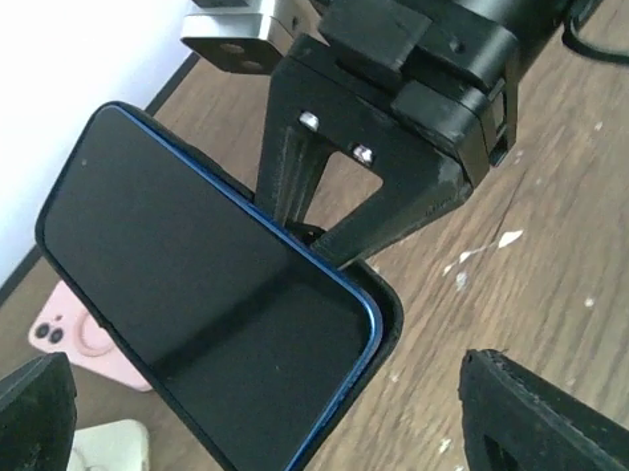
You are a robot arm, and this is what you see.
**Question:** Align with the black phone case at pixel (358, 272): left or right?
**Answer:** Right

